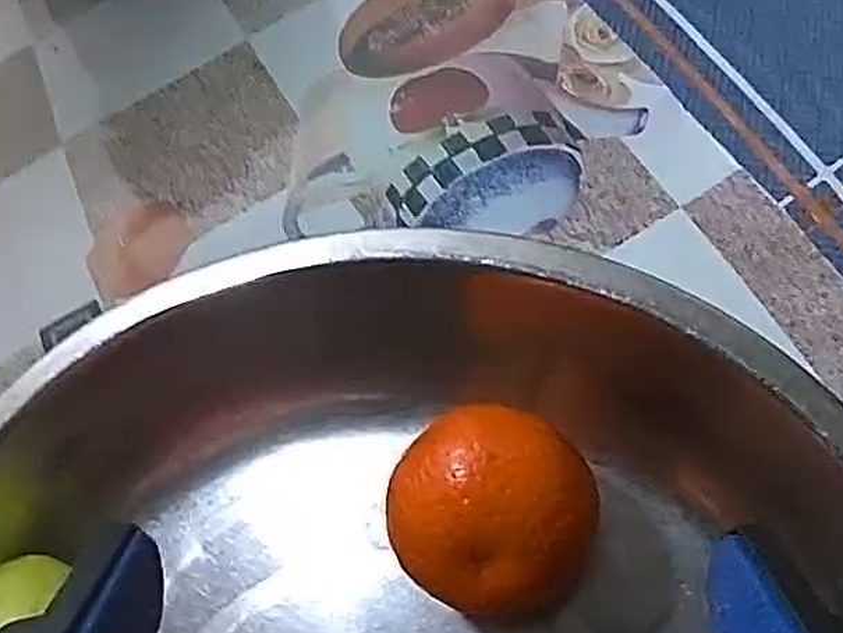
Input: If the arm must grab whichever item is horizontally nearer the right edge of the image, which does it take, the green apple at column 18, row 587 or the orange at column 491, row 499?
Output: the orange
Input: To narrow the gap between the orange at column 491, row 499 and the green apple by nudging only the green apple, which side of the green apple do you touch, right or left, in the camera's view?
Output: left
